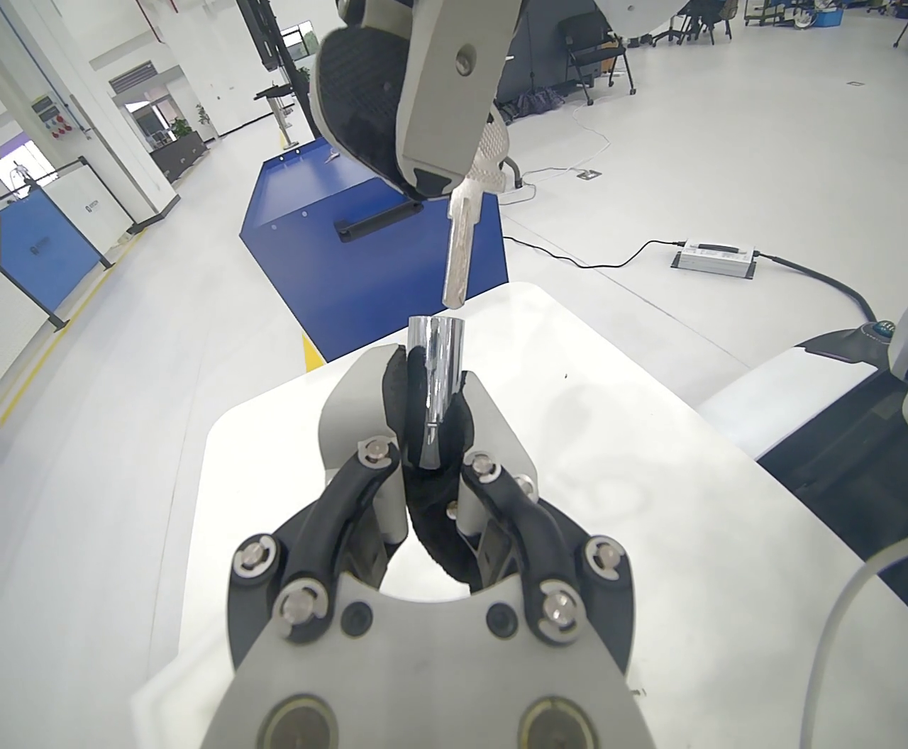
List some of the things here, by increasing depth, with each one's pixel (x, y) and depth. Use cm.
- blue metal cabinet: [345, 296]; 59.7 cm
- silver power adapter: [731, 260]; 126.9 cm
- black office chair: [582, 34]; 299.6 cm
- white partition panel: [78, 192]; 385.7 cm

